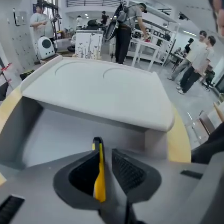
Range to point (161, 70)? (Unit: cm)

About 247.6 cm.

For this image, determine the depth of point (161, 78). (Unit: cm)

Roughly 210.9 cm from the viewpoint.

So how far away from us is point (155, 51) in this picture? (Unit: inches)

60.1 in.

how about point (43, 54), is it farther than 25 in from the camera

yes

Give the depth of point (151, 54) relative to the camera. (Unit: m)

Roughly 2.872 m from the viewpoint.

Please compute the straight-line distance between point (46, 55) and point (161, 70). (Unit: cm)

Close to 337.1 cm.

